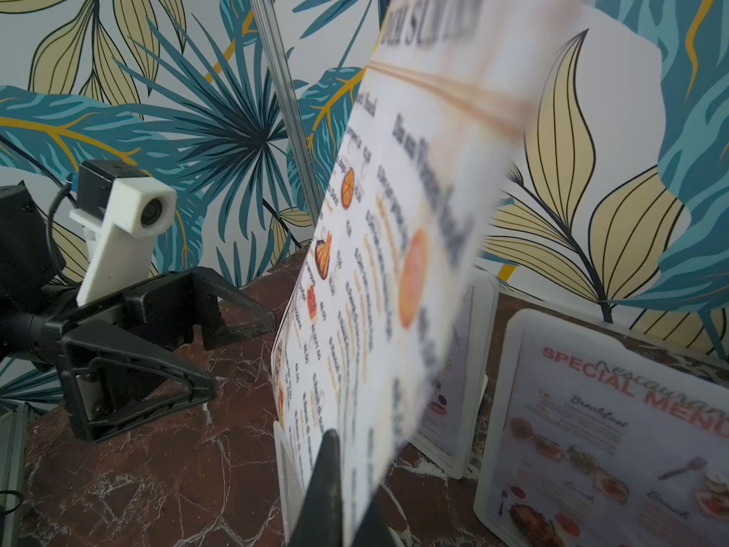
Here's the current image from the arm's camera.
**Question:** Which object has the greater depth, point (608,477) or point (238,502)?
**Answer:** point (238,502)

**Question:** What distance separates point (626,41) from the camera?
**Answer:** 35.0 cm

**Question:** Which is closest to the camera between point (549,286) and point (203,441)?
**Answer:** point (203,441)

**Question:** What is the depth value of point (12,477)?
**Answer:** 41.6 cm

